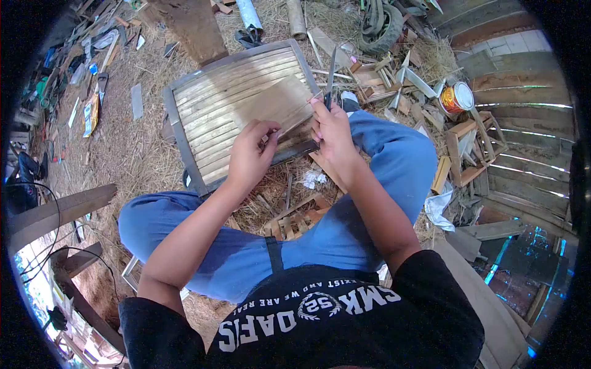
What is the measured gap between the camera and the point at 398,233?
0.348 m

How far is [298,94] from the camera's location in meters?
0.409

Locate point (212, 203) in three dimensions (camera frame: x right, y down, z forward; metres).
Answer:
(-0.142, 0.027, 0.297)

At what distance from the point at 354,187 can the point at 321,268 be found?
0.193m

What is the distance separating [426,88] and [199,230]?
1.233 metres

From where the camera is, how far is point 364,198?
0.359 metres

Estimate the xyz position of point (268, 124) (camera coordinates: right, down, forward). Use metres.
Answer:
(-0.052, -0.116, 0.333)

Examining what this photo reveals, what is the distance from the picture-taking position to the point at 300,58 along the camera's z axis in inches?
17.41

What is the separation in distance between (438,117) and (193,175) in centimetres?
138.2

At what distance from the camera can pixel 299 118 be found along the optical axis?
1.367 ft

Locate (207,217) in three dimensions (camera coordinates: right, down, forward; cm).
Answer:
(-14.7, 5.0, 28.7)

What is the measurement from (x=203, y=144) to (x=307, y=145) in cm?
27.1

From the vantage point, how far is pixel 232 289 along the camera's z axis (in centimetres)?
35.1

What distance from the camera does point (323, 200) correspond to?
2.457 feet

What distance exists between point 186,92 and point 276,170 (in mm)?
485

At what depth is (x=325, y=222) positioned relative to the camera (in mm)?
461

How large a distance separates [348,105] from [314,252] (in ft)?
2.179

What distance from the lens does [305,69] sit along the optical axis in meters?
0.445
